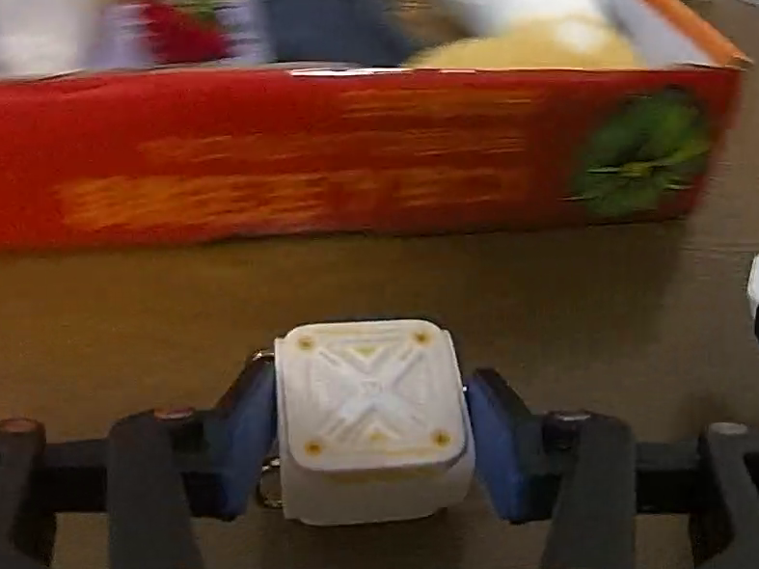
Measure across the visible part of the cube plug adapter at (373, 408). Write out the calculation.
True size ~ 4.2 cm
Edge pixels: (369, 321), (379, 522)
Apparent size = sqrt((379 - 369)**2 + (522 - 321)**2) = 201 px
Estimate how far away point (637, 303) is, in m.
0.24
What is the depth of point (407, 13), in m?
0.40
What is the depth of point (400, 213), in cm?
24.6
